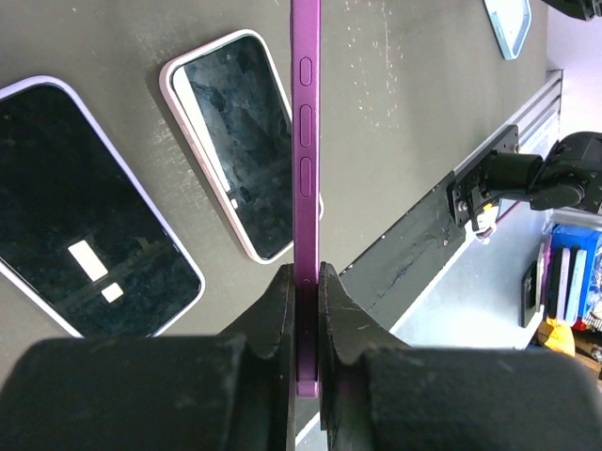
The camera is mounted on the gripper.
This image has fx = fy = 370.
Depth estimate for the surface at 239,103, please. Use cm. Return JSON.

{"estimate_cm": 23.3}

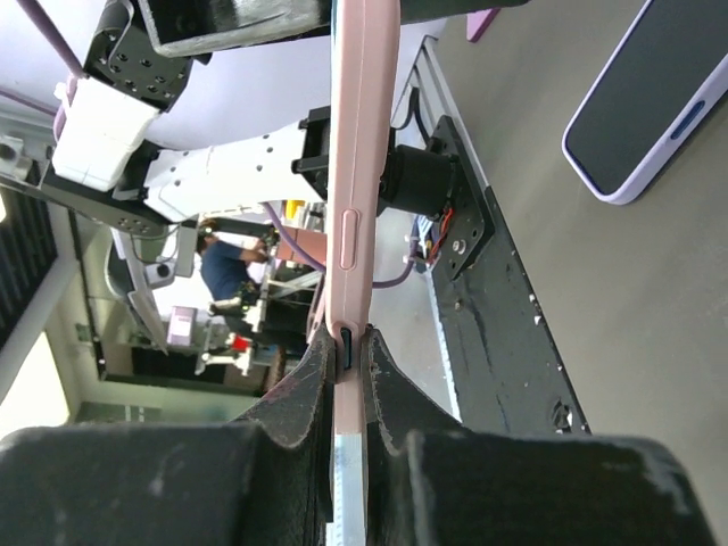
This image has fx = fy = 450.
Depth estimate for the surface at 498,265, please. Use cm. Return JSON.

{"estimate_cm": 35.1}

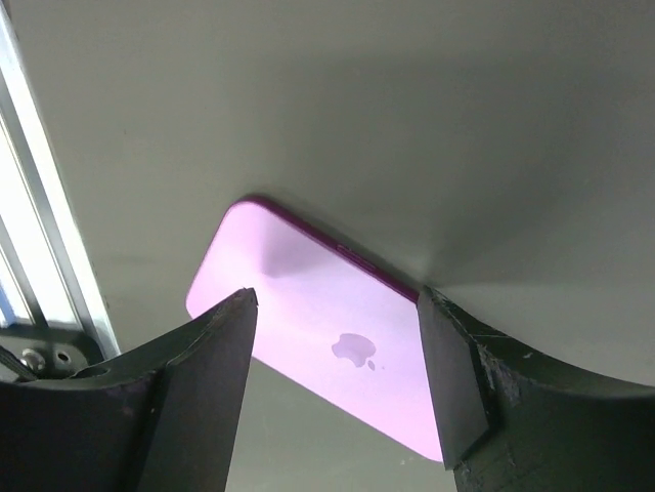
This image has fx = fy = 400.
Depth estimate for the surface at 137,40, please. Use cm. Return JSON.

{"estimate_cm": 13.7}

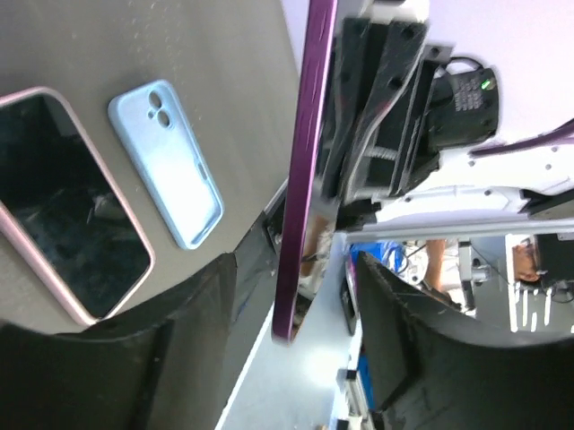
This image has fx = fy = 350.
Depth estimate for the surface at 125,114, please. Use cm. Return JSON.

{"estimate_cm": 28.2}

